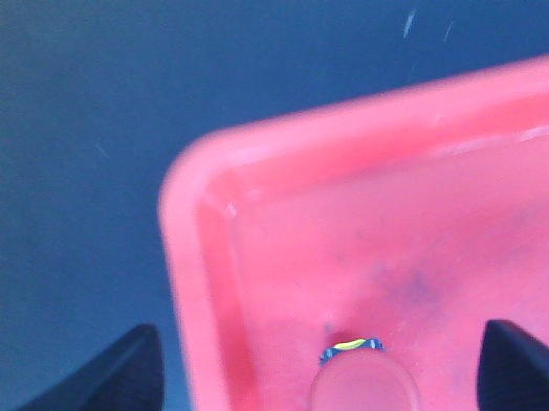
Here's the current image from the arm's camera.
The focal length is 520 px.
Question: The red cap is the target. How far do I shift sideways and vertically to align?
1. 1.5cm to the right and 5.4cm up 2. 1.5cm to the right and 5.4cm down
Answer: 2

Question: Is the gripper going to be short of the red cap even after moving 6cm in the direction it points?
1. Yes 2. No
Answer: 2

